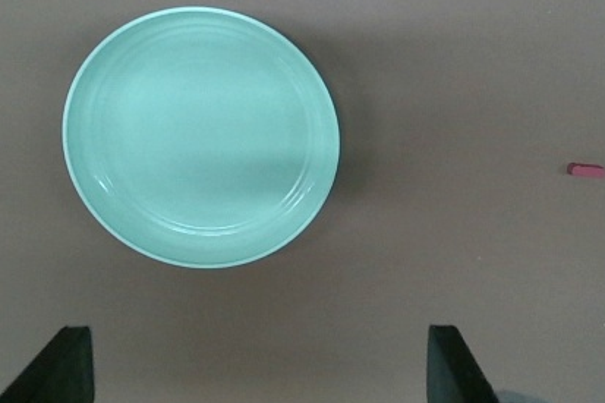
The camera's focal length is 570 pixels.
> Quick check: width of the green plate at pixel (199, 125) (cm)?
19.7 cm.
